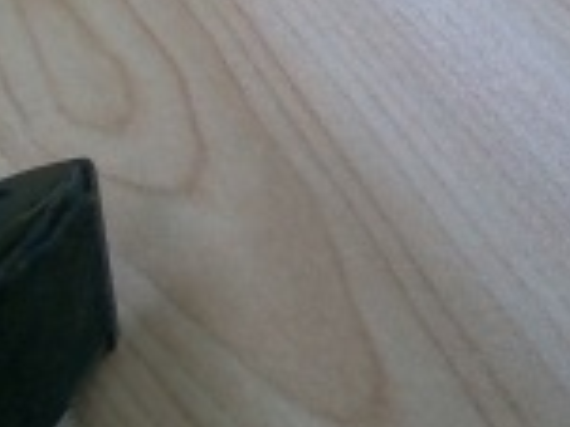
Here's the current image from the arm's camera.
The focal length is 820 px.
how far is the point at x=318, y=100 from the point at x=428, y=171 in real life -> They're about 1.8 cm apart.
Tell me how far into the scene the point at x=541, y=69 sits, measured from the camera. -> Roughly 10.5 cm.
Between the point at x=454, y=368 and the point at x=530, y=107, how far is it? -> Approximately 3.5 cm.
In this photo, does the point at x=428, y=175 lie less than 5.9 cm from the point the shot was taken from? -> No.
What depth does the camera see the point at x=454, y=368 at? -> Maybe 9.4 cm.
